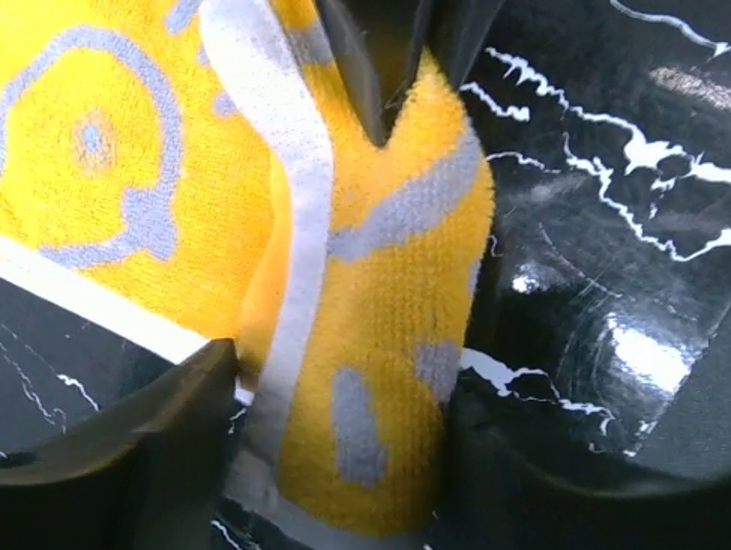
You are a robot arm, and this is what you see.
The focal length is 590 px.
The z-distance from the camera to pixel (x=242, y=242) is 0.16m.
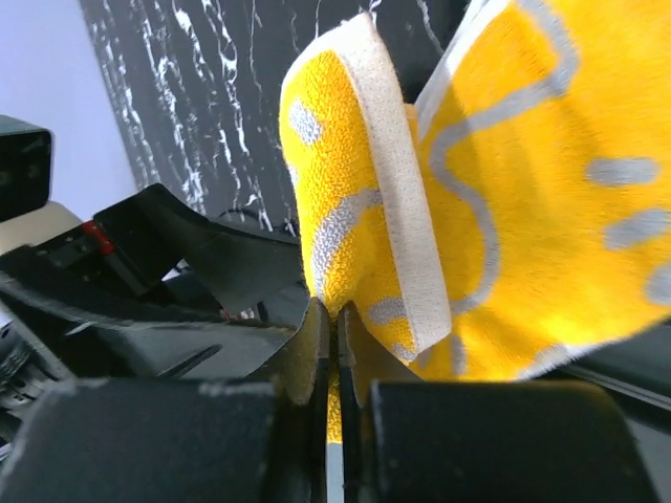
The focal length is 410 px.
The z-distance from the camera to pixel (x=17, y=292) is 0.15m.
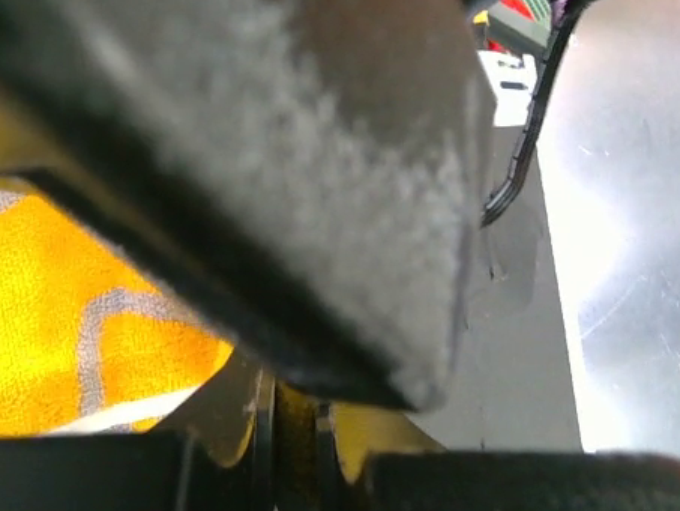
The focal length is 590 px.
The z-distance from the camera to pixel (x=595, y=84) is 0.31m.
